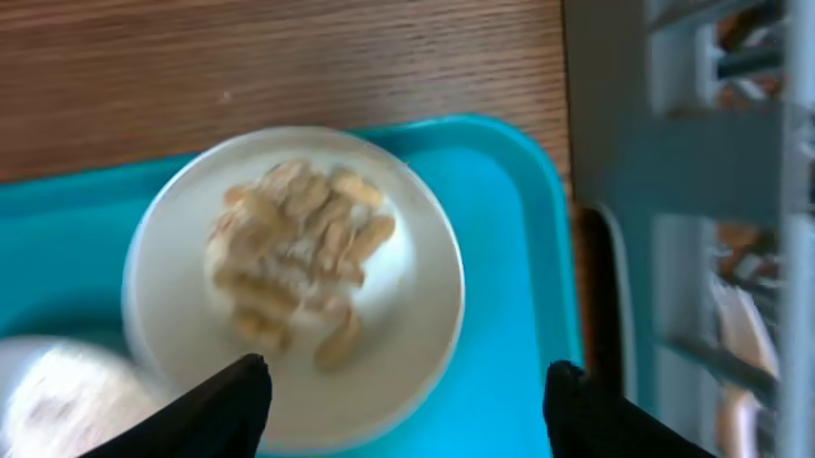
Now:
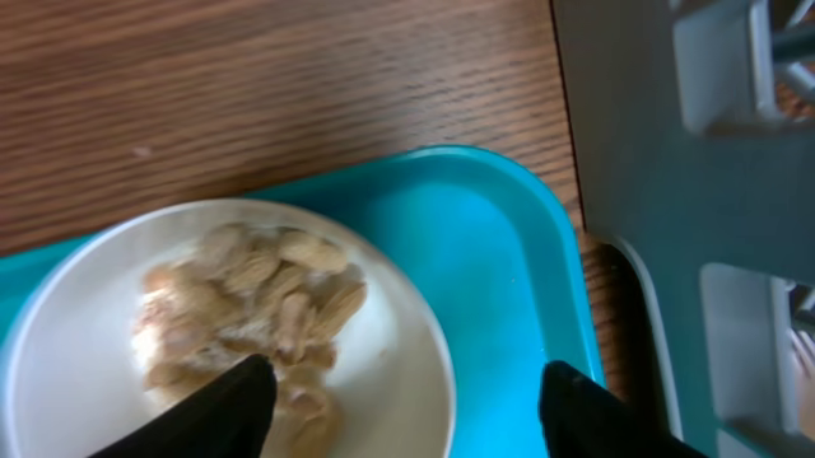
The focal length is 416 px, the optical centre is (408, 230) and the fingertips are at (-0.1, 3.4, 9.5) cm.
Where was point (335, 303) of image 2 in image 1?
[370, 231]
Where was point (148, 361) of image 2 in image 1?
[216, 264]
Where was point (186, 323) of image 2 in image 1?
[251, 236]
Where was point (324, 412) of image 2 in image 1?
[349, 321]
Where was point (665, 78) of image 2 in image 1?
[641, 74]
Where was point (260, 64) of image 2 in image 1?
[328, 36]
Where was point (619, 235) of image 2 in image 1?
[600, 200]
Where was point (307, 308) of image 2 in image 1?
[348, 233]
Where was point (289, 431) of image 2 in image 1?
[322, 334]
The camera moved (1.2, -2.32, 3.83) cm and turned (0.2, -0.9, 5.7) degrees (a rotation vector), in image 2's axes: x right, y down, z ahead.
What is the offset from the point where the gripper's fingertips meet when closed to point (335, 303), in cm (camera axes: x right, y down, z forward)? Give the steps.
Same point in image 1: (370, 231)
Lens distortion: small
Corrected for the turn = (370, 231) rotated by (-0.2, 0.9, -5.7) degrees = (377, 236)
Disparity in y = 236 - 303 = -67 px
Pixels from centre = 236 - 230 = 6 px
Depth = (focal length * move down - pixels from centre * move ahead) / disparity = (416 * (-2.32) - 6 * 3.83) / (-67) = (-965.12 - 22.98) / (-67) = -988.1 / (-67) = 14.7 cm
Right of the camera = (x - centre x) * depth / focal length = (335 - 408) * 14.7 / 416 = -2.6 cm
Down from the camera = (y - centre y) * depth / focal length = (303 - 230) * 14.7 / 416 = 2.6 cm
Offset = (right, down, depth) - fingertips = (-2.6, 2.6, 14.7) - (-0.1, 3.4, 9.5) = (-2.5, -0.8, 5.2) cm
Would the fingertips close on that exact spot? no
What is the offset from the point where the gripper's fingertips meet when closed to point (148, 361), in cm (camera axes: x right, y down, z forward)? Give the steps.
Same point in image 1: (216, 264)
Lens distortion: small
Corrected for the turn = (216, 264) rotated by (-0.2, 0.9, -5.7) degrees = (228, 284)
Disparity in x = 228 - 148 = 80 px
Pixels from centre = 228 - 408 = -180 px
Depth = (focal length * move right - pixels from centre * move ahead) / disparity = (416 * 1.2 - (-180) * 3.83) / 80 = (499.2 - (-689.4)) / 80 = 1188.6 / 80 = 14.9 cm
Right of the camera ~ -9.5 cm
Down from the camera ~ 4.8 cm
Offset = (right, down, depth) - fingertips = (-9.5, 4.8, 14.9) - (-0.1, 3.4, 9.5) = (-9.4, 1.4, 5.4) cm
Would the fingertips close on that exact spot? no
